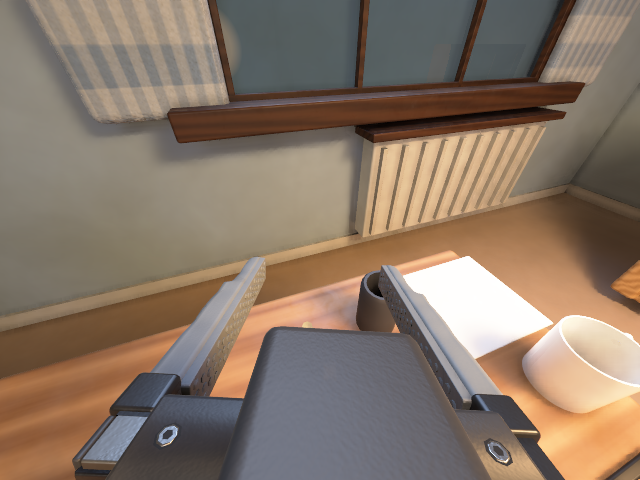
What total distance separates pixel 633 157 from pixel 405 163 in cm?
218.3

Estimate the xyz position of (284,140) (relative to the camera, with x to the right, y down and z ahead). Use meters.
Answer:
(-0.173, -0.486, 1.143)

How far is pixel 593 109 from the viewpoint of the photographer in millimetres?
1769

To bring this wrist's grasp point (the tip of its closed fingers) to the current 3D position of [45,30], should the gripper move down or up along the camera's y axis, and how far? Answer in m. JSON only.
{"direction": "up", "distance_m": 0.591}

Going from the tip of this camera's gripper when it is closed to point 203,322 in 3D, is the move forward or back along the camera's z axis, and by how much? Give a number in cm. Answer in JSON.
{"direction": "back", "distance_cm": 7.3}

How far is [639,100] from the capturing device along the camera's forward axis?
178.3cm

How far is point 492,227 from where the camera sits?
1867mm

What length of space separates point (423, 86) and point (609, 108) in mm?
1913

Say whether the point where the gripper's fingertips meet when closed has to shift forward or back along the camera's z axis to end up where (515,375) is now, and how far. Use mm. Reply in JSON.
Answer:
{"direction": "forward", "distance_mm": 168}

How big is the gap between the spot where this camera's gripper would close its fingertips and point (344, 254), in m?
1.483

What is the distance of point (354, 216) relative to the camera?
1588 mm

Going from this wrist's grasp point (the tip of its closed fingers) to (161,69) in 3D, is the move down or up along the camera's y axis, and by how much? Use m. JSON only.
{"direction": "up", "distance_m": 0.570}

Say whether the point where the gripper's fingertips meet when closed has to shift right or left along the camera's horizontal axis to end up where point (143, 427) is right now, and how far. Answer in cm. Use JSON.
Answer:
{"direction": "left", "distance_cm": 3.8}

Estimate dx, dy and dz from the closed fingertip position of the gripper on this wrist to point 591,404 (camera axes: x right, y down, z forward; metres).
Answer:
(0.319, 0.172, 0.110)

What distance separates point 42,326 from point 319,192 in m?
1.637

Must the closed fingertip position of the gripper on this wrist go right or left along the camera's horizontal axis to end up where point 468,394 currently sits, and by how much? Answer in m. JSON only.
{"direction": "right", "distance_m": 0.044}

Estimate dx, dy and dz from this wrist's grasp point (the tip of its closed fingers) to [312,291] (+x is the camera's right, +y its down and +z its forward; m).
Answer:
(-0.017, 0.078, 0.291)

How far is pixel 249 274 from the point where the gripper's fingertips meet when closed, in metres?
0.053

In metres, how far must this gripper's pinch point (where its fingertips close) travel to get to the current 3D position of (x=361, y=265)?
1.419

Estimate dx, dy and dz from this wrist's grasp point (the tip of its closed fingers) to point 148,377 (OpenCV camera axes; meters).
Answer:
(-0.051, 0.016, -0.100)
